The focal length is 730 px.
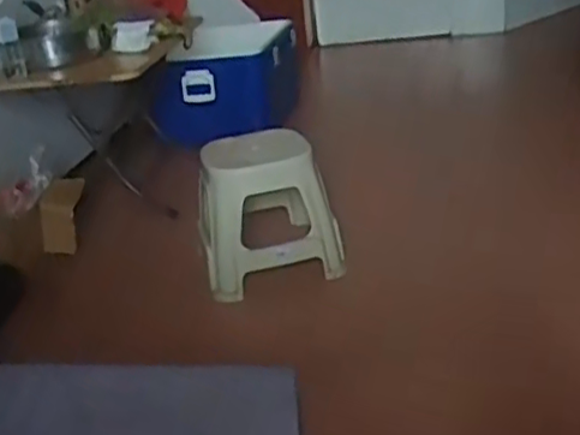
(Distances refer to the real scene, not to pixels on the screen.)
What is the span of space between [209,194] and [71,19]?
90.9 cm

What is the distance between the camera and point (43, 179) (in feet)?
6.26

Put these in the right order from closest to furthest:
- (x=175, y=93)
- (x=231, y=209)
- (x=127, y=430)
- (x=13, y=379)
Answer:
(x=127, y=430) < (x=13, y=379) < (x=231, y=209) < (x=175, y=93)

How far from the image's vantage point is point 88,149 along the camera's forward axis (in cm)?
205.9

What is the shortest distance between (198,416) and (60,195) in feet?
4.83

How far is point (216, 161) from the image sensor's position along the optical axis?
1.71 metres

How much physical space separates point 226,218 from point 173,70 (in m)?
0.96

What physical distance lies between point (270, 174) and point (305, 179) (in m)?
0.08

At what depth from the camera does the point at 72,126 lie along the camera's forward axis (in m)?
2.04

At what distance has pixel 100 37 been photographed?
81.25 inches

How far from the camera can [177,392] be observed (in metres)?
0.48

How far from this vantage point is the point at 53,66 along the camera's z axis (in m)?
2.01

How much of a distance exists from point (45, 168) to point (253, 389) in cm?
158.7

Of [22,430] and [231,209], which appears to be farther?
[231,209]

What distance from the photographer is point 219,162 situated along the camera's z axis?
5.635ft

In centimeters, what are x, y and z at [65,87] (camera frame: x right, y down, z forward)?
(-60.5, -35.1, 195.5)

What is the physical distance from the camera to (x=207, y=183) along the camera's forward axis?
5.268ft

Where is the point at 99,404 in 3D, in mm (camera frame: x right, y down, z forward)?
(-131, 128, 498)

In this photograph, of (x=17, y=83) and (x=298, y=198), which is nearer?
(x=298, y=198)

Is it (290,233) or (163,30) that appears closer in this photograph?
(290,233)

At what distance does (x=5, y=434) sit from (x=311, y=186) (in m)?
1.17

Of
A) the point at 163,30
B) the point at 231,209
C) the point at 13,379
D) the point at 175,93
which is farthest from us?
the point at 175,93

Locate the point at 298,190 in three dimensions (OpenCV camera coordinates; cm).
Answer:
(1.9, -6.0, 163.3)
